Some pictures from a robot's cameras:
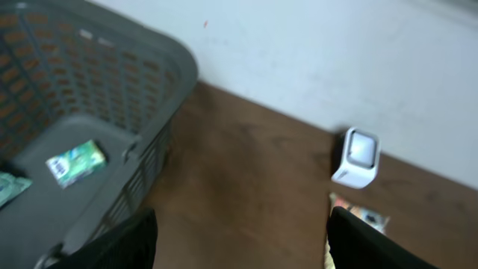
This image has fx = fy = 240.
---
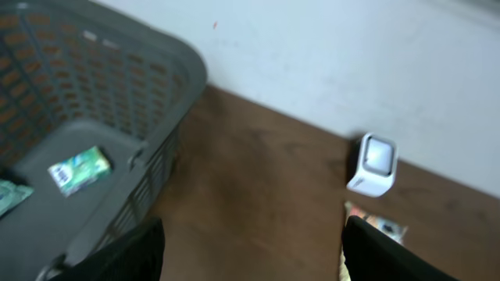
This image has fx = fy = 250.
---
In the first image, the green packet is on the left.
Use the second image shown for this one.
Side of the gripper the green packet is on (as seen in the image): left
